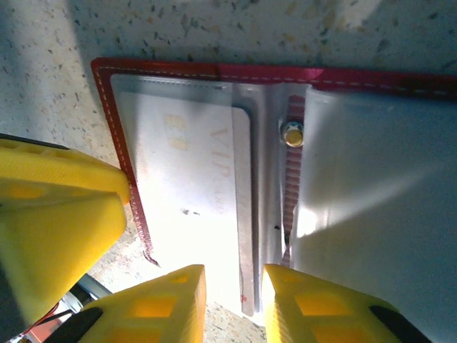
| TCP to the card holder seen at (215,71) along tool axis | 0.5 in. |
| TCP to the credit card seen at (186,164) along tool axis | 0.7 in. |
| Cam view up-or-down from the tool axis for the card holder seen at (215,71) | Up. |
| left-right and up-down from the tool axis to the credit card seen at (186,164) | Left 0.6 in, up 1.3 in. |
